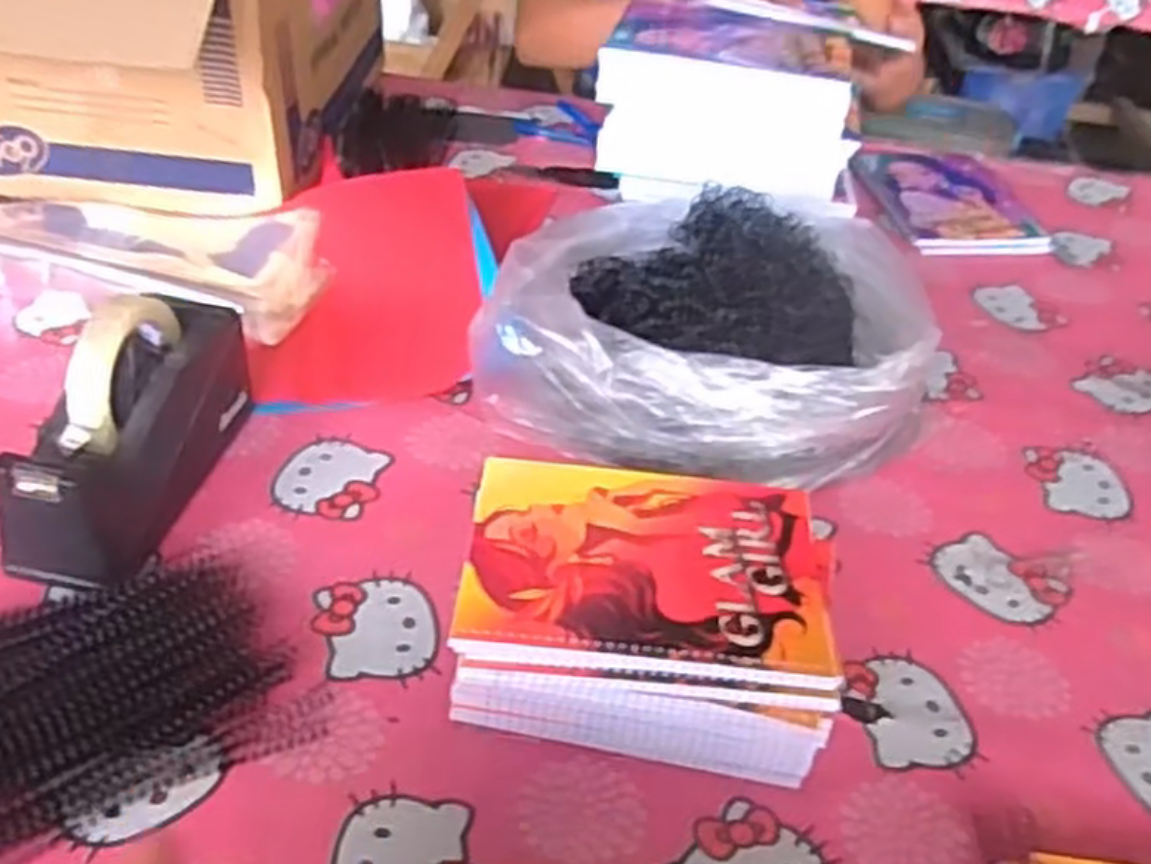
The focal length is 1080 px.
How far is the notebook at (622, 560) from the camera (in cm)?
60.1
